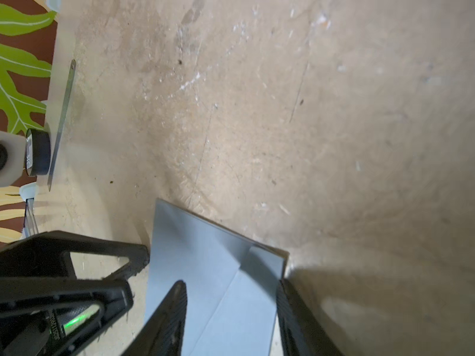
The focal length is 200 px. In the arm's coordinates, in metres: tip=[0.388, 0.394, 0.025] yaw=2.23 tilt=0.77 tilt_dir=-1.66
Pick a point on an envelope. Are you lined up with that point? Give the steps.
Envelope: pixel (230, 272)
Where the gripper would land if lowered vertically: (249, 278)
Error right in the image ≈ -0.013 m
Error up in the image ≈ 0.000 m
Image right, in the arm's axes = (cos(yaw), sin(yaw)) = (cos(2.23), sin(2.23)) = (-0.612, 0.790)
Image up, in the arm's axes = (-sin(yaw), cos(yaw)) = (-0.790, -0.612)
Move = error right × image right + error up × image up = -0.013 × (-0.612, 0.790) + 0.000 × (-0.790, -0.612) = (0.008, -0.010) m
Goal = tip + move = (0.388, 0.394) + (0.008, -0.010) = (0.396, 0.384) m
Length of the move = √(0.008² + (-0.010)²) = 0.013 m
Lined up (within 0.02 m)? 0.013 < 0.02, so yes
